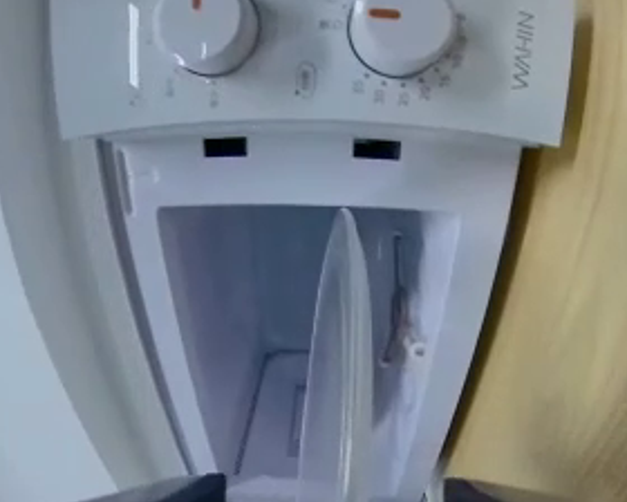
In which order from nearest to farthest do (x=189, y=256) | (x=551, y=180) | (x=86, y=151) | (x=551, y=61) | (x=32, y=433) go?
1. (x=551, y=61)
2. (x=551, y=180)
3. (x=189, y=256)
4. (x=86, y=151)
5. (x=32, y=433)

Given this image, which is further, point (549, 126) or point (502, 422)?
point (502, 422)

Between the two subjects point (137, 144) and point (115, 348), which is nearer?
point (137, 144)

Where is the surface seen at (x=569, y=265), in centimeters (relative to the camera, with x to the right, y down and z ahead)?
(12.2, 0.2, 13.9)

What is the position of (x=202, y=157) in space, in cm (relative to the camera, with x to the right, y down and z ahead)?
(-5.9, -5.1, 18.0)

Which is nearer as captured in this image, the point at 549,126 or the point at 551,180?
the point at 549,126

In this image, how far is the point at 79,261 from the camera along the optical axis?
73.2cm

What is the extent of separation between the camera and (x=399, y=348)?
33.2 centimetres

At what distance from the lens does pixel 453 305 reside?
0.648 ft

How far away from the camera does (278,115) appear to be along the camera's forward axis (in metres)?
0.146

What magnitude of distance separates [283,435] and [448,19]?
414mm

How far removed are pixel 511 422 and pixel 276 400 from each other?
0.332m

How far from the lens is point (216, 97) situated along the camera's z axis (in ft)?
0.478

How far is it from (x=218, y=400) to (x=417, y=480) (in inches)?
8.00

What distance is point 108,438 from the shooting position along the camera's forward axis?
80.5 cm

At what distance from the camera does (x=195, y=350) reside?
0.768 ft

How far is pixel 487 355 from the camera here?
0.218 m

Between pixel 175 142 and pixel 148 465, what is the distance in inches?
48.38

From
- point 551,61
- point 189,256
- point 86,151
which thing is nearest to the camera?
point 551,61

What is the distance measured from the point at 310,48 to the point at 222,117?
0.155ft

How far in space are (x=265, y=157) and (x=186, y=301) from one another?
11.0cm

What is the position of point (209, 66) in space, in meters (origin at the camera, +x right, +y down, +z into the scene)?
(-0.041, -0.075, 0.130)

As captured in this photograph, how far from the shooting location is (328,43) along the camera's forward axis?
0.436 ft
